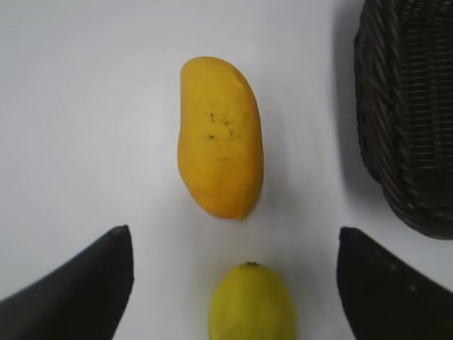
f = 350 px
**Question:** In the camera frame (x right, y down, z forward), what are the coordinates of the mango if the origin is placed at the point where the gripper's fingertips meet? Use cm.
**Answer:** (-0.7, -4.8, 10.4)

